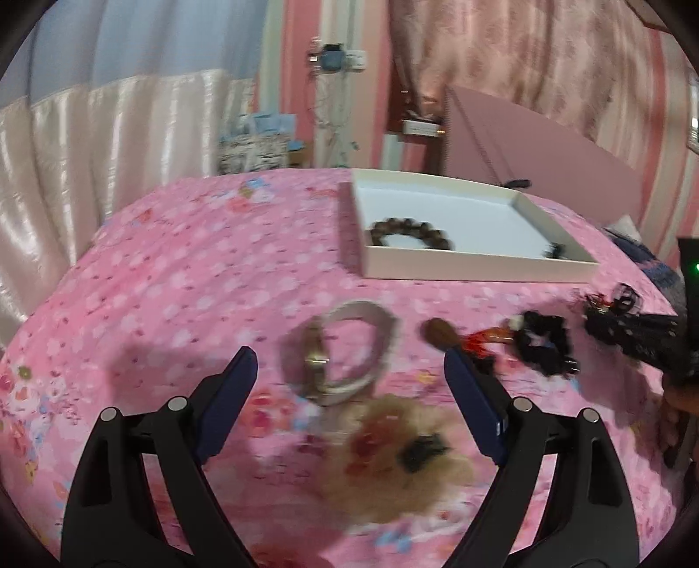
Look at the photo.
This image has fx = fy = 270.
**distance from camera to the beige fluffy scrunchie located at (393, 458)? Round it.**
4 inches

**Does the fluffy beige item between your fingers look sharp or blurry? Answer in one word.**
Blurry

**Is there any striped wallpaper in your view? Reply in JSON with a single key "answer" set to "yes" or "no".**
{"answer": "yes"}

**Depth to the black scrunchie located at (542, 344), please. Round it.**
7 inches

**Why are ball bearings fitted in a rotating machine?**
They reduce friction between the moving parts so they turn smoothly.

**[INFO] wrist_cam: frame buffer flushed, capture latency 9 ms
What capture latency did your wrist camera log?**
9 ms

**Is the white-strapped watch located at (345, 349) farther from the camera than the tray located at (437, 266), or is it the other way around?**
the tray

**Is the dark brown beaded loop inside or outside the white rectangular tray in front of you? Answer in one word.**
Inside

